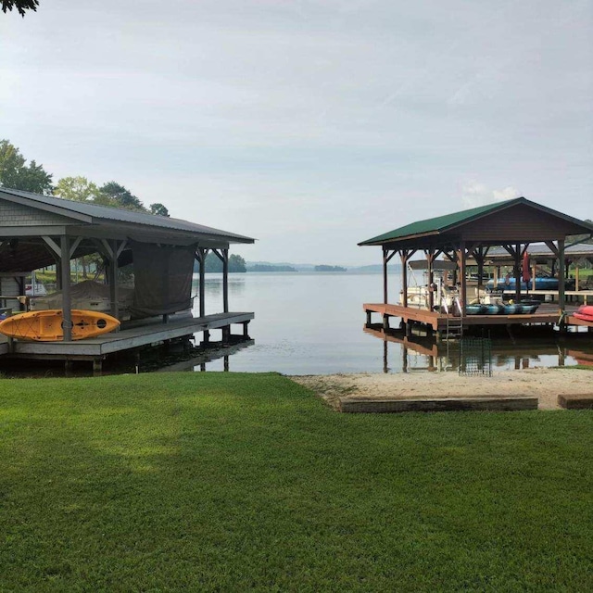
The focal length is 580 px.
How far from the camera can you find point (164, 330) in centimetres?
1873

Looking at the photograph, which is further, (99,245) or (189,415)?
(99,245)

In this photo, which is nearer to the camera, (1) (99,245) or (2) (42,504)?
(2) (42,504)

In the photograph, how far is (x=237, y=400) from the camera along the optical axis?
7.61m

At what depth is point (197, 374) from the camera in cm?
1080

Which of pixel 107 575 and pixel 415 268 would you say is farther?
pixel 415 268

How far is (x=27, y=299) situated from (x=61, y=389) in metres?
11.5

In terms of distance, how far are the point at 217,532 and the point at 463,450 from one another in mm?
2653

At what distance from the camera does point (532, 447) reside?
18.3ft

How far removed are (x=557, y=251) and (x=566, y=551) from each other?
2049cm

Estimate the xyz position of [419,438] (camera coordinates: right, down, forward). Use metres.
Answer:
(1.24, 1.43, 5.81)

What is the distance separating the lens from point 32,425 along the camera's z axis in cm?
625

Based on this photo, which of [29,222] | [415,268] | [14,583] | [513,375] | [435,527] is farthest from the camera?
[415,268]

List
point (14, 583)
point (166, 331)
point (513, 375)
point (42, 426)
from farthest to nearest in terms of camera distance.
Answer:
1. point (166, 331)
2. point (513, 375)
3. point (42, 426)
4. point (14, 583)

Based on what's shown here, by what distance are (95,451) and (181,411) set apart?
164cm

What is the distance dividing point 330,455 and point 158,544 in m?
2.04

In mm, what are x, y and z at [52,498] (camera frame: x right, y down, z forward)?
(-1839, 1525, 4348)

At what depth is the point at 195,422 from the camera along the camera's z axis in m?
6.43

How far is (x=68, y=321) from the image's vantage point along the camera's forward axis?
1520 centimetres

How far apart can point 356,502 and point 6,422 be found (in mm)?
4171

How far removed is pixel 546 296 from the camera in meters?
35.2

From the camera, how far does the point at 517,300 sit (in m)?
23.7

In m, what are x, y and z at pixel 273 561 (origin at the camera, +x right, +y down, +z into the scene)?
(-0.14, 1.61, 3.50)
